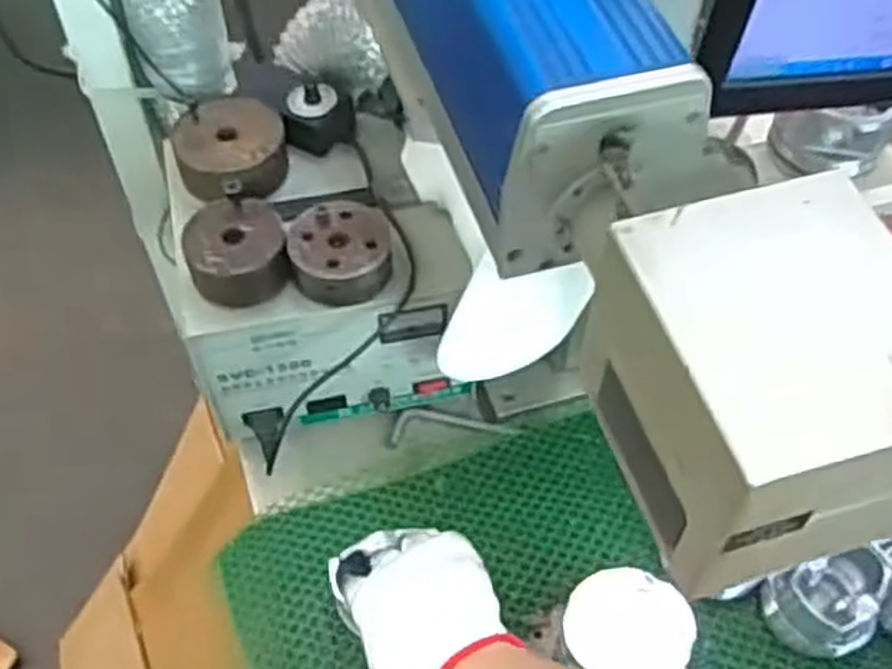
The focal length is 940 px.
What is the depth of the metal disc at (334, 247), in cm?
66.5
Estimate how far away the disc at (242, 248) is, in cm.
66.1
